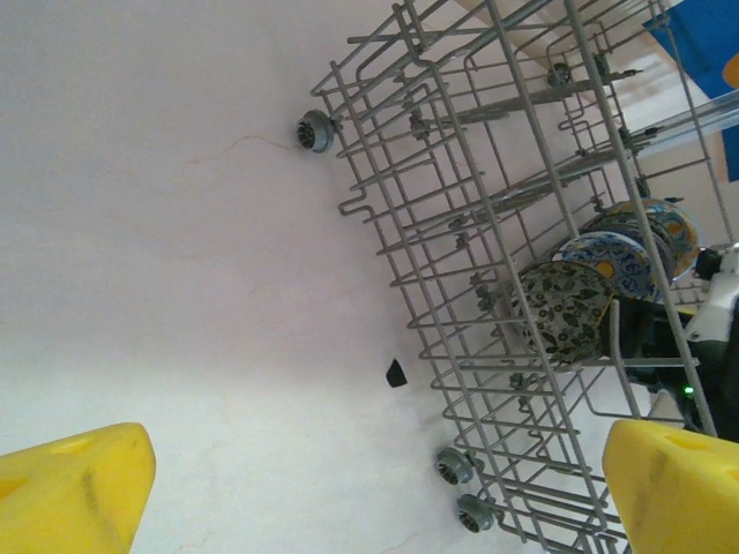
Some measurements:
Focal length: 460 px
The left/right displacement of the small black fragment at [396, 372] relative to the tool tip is 2.1cm to the right.
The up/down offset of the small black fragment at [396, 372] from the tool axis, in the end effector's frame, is 19.0cm down.
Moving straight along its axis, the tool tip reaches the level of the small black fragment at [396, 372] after 27.2cm.
